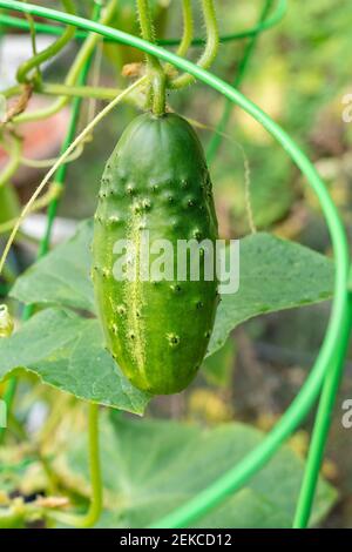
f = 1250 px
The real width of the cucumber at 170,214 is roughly 4.6 centimetres.
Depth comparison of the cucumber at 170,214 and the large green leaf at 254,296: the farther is the large green leaf.
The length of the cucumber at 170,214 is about 10.4 centimetres.
